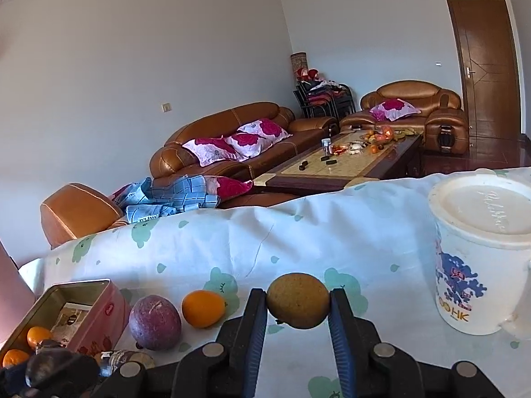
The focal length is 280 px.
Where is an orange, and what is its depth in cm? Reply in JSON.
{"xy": [202, 306], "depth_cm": 23.4}
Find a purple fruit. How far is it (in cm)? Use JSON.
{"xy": [155, 323], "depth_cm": 20.2}
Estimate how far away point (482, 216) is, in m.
0.149
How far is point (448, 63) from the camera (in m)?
2.949
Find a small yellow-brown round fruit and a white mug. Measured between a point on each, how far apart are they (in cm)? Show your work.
Small yellow-brown round fruit: pixel (298, 298), depth ≈ 11.0 cm
White mug: pixel (499, 227), depth ≈ 13.5 cm
Gap across the image ≈ 12.5 cm
Depth gap = 13.5 - 11.0 = 2.5 cm
Straight-line distance = sqrt(gap across the image^2 + depth gap^2) = sqrt(12.5^2 + 2.5^2) = 12.7 cm
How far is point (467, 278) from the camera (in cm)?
14.9
